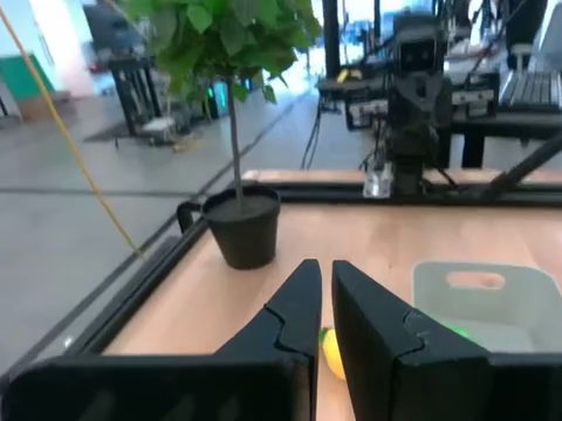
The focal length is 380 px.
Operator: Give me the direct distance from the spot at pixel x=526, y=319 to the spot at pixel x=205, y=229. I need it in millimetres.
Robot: My estimate is 519 mm.
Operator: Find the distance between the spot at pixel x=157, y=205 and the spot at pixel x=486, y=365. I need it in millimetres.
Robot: It's about 3110 mm.
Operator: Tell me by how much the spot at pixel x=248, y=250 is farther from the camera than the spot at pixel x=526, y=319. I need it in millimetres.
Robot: The spot at pixel x=248, y=250 sits 149 mm further back.
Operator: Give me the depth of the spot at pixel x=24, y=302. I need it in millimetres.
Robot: Maybe 2051 mm.
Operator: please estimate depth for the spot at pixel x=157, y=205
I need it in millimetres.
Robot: The depth is 2987 mm.
